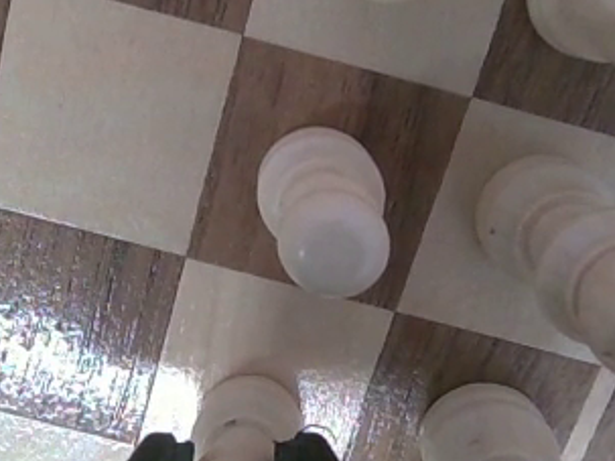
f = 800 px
The point at (549, 143) sits 10.5 cm from the camera.
Measured in 3D, the distance from the point at (329, 21) to the point at (21, 86) is 4.0 cm.
As the crow flies, the point at (305, 244) to the point at (477, 171) is 3.5 cm.
The distance separating the point at (242, 59) and the point at (47, 388) is roughly 5.5 cm.
Looking at the point at (47, 388) and the point at (305, 244), what sits nearer the lens is the point at (305, 244).
